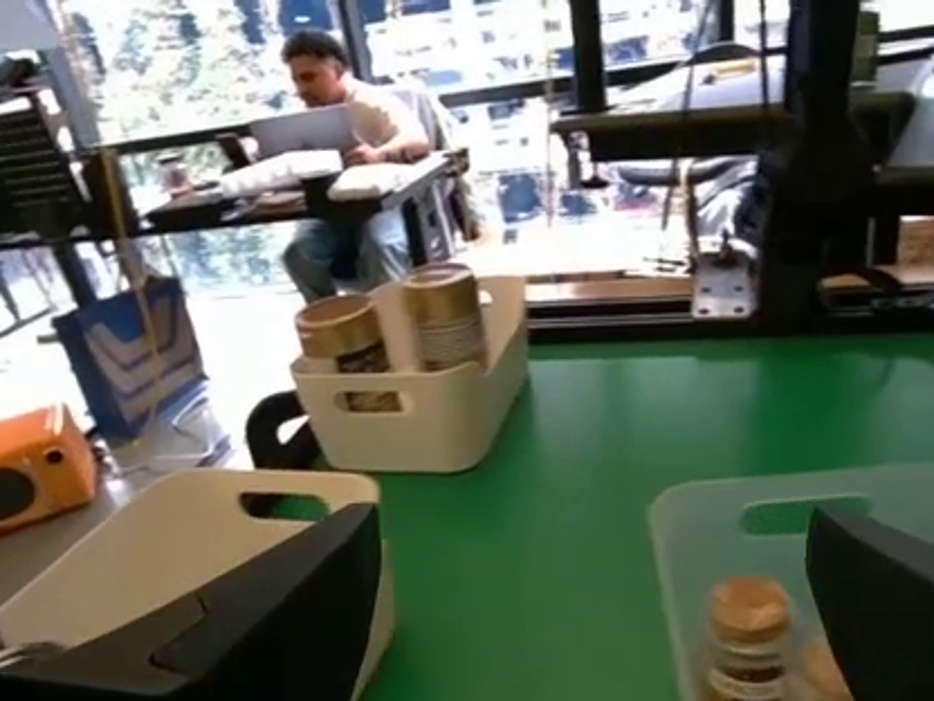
To make the centring error on the tan-lidded jar at (748, 598) worse, should the camera be rotated right or left? Format: JSON
=> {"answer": "left"}
If the photo were rotated 360 degrees, which side would the tan-lidded jar at (748, 598) end up on, right or left? Format: JSON
=> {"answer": "right"}
